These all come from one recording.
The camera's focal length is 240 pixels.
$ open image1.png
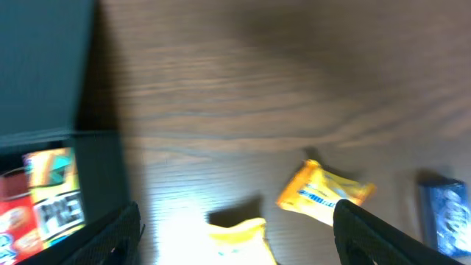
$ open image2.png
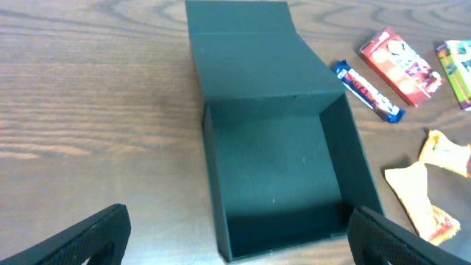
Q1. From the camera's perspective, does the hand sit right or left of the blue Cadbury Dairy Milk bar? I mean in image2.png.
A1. Left

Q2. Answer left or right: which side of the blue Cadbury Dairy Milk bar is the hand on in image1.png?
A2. Left

